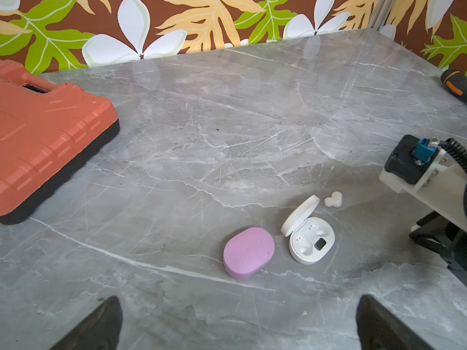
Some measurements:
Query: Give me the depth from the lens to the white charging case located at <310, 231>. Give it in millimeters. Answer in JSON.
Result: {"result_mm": 280}
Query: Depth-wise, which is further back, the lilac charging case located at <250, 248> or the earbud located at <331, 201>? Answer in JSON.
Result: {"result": "earbud"}
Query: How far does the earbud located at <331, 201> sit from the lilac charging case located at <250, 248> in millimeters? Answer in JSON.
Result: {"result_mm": 137}
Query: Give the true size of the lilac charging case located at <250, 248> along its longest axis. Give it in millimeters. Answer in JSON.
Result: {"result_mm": 60}
